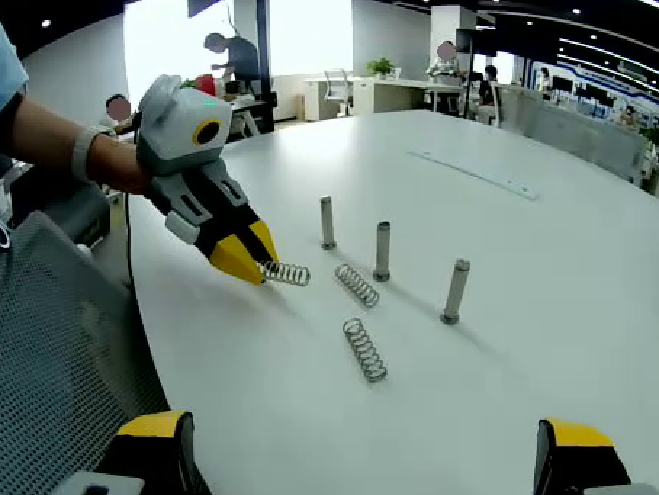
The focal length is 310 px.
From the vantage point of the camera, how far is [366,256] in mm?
328

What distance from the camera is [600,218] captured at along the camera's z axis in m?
0.398

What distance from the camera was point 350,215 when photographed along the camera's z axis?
405 millimetres

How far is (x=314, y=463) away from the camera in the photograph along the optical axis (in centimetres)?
15.2

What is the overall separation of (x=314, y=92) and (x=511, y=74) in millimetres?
3196

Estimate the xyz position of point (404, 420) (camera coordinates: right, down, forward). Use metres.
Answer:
(0.047, 0.112, 0.173)

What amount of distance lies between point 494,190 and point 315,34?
4678 millimetres

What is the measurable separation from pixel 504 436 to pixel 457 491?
0.168 ft

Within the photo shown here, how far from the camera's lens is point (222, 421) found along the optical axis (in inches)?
6.96

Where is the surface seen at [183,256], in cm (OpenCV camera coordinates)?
(-18.0, 0.8, 34.9)

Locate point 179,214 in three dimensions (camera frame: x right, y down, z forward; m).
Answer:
(-0.122, -0.029, 0.228)

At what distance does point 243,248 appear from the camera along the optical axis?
24.8cm

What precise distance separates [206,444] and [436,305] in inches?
8.57

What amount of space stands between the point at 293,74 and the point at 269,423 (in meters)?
4.812

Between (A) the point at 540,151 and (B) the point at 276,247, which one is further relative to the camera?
(A) the point at 540,151

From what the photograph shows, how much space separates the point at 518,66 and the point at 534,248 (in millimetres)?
5192

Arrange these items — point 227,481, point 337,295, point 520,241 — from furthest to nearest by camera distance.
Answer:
point 520,241 → point 337,295 → point 227,481

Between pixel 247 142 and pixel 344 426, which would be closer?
pixel 344 426

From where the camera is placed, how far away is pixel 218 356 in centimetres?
22.5

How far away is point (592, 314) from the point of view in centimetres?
22.5

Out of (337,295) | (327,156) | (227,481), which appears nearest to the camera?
(227,481)

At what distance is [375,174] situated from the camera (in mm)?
527

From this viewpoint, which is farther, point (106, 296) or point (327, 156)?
point (327, 156)
